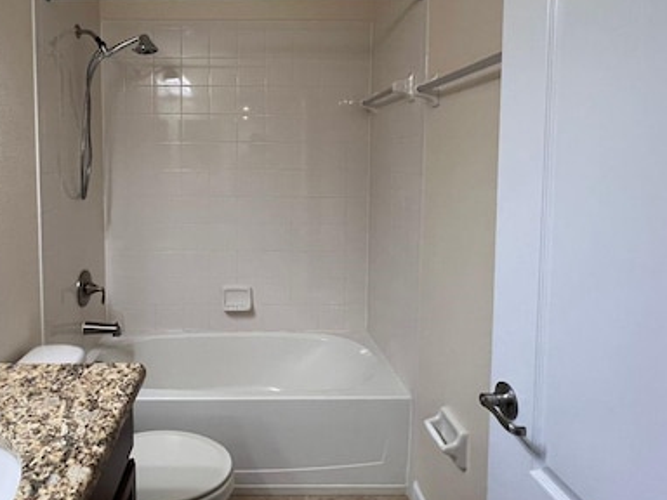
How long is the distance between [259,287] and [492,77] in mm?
1711

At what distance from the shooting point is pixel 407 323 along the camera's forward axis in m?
2.13

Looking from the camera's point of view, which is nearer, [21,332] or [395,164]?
[21,332]

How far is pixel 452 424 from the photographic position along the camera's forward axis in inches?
66.6

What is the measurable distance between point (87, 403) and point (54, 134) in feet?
4.28

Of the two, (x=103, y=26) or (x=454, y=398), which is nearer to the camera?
(x=454, y=398)

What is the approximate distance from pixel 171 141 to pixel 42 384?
1773 mm

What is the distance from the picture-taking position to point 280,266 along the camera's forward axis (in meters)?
2.66

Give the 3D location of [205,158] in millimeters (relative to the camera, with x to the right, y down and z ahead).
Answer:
(-708, -503, 2483)

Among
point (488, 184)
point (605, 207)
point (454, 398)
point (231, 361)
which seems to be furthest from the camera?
point (231, 361)

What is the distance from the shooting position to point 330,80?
100 inches

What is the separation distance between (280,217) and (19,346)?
1449mm

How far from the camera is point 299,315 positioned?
272 centimetres

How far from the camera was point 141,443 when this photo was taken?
5.40 ft

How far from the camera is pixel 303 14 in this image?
8.03 feet

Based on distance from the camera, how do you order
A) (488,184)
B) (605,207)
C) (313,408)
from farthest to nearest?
(313,408) → (488,184) → (605,207)

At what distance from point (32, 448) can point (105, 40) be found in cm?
224

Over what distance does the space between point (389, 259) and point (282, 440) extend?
3.04 ft

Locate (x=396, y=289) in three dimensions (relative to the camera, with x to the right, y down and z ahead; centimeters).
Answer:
(26, 16, 226)

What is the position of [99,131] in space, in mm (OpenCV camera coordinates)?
(-1247, -631, 2301)

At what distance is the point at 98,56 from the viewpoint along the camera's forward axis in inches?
77.7

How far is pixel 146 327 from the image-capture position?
8.49ft

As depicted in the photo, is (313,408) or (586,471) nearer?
(586,471)
